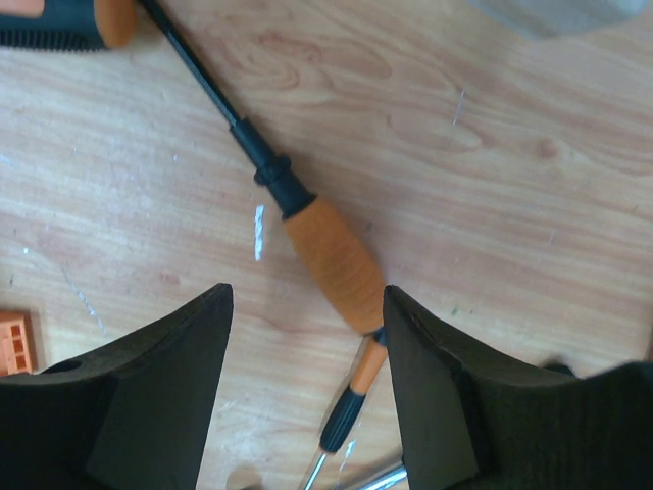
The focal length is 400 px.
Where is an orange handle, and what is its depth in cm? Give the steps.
Position in the image: (343, 267)
Edge pixels: (319, 284), (365, 250)
Size in pixels = sqrt((365 - 319)^2 + (284 - 250)^2) = 57 px
True size ≈ 2.4 cm
Distance = focal length * true size / size in pixels = 400 * 2.4 / 57 = 16.8 cm
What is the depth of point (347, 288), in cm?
16.6
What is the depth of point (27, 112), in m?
0.16
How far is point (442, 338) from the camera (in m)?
0.09
